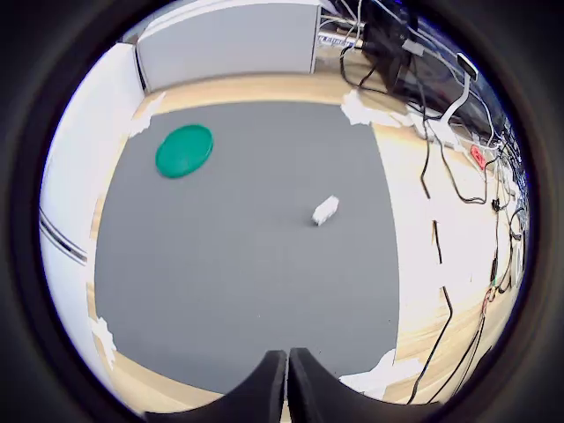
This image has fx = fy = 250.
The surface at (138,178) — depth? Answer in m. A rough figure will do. 0.28 meters
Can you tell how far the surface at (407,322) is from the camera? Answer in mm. 215 millimeters
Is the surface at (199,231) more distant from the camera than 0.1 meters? yes
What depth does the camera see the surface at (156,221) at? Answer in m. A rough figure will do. 0.26 meters
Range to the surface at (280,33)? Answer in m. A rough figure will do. 0.27 meters
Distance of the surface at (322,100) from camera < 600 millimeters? yes
